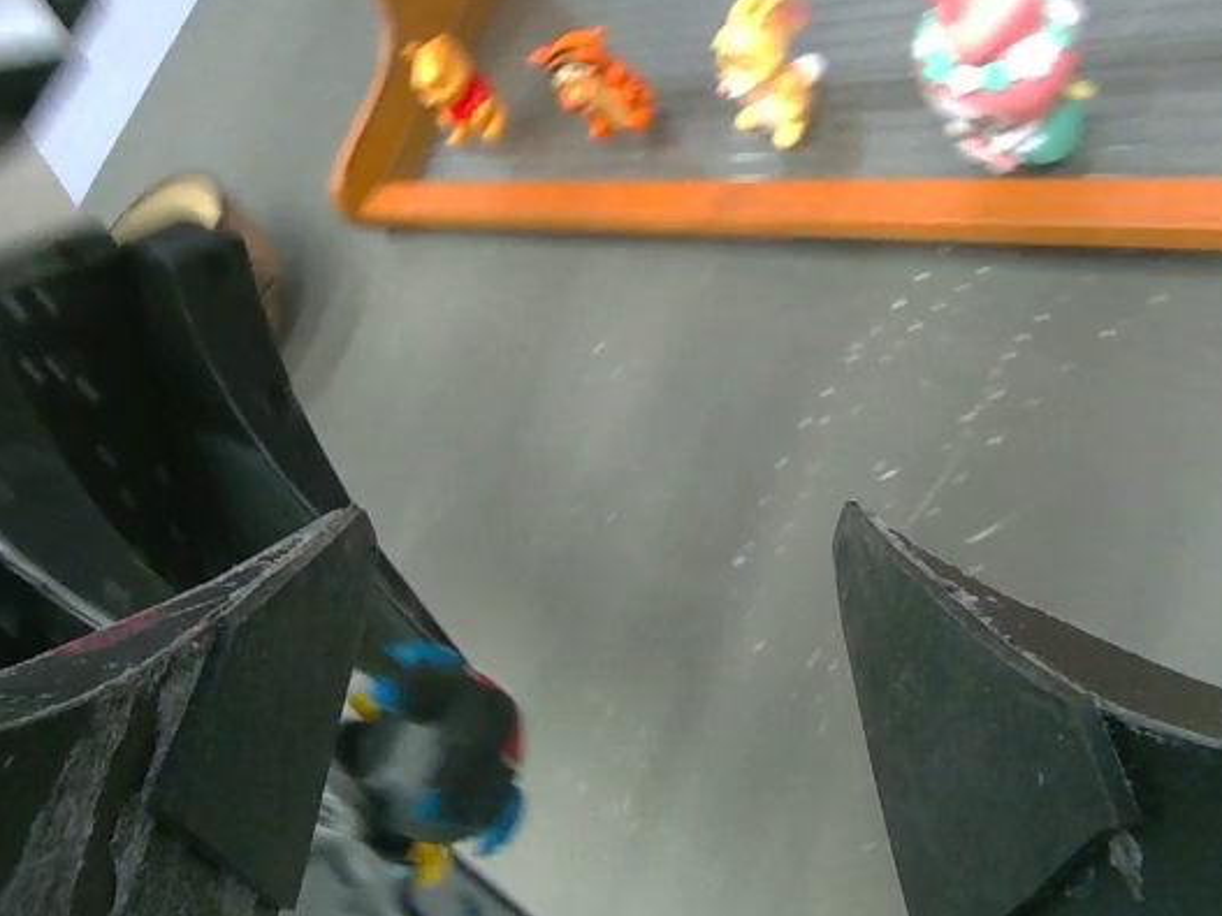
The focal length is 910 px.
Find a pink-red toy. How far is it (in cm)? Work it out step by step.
Location: (993, 49)
Endpoints: (912, 52), (1078, 42)
Apparent size = √((1078 - 912)² + (52 - 42)²) = 166 px
True size ≈ 4.3 cm
Distance = focal length · true size / apparent size = 910 · 4.3 / 166 = 23.6 cm
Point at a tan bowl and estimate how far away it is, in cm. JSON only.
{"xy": [195, 200], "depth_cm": 47.8}
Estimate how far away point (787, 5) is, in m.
0.307
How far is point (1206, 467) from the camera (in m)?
0.243
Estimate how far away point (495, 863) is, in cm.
31.0
